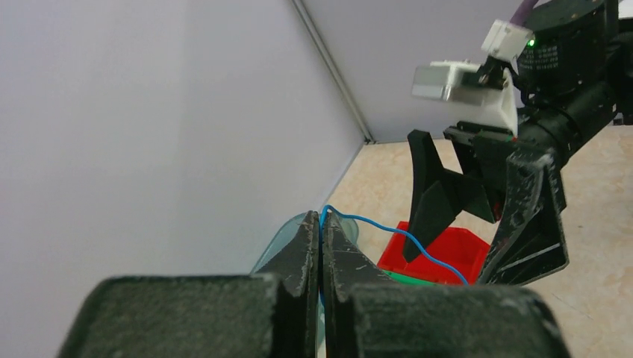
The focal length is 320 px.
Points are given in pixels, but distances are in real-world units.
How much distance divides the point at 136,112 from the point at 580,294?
83.8 cm

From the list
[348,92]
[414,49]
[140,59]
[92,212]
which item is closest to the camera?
[92,212]

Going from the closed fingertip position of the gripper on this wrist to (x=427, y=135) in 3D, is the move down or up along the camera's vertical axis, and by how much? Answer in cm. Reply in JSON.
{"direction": "up", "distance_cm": 5.7}

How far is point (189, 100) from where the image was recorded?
0.707m

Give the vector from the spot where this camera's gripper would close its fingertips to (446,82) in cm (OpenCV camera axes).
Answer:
(8.2, -8.3, 6.3)

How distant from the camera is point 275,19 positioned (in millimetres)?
884

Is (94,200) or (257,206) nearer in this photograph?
(94,200)

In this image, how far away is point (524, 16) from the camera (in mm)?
246

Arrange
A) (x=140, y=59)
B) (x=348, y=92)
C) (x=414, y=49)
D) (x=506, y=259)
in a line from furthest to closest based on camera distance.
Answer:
(x=348, y=92) > (x=414, y=49) > (x=140, y=59) > (x=506, y=259)

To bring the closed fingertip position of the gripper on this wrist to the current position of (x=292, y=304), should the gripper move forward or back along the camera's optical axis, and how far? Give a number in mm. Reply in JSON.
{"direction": "back", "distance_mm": 107}

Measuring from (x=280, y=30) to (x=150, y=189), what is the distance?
55.2cm

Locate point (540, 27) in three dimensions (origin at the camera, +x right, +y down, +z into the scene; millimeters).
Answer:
(155, -108, 226)

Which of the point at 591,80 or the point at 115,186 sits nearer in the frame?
the point at 591,80

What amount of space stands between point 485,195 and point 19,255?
671 millimetres

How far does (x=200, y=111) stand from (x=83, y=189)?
0.910ft

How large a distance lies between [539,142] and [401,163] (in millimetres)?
716

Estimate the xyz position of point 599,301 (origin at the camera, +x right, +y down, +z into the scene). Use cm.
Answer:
(41.5, 18.4, 47.7)

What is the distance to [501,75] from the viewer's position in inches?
8.36

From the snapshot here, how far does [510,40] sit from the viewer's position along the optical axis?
198 millimetres

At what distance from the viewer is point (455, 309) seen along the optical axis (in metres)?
0.032

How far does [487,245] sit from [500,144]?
42.7cm

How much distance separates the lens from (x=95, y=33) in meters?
0.579

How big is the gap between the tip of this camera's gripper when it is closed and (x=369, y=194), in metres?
0.788

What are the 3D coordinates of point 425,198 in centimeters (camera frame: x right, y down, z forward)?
(9.4, 1.7, 29.3)

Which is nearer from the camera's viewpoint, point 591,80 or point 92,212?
point 591,80

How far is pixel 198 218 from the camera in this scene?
0.723 metres

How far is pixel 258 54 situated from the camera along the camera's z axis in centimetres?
84.2
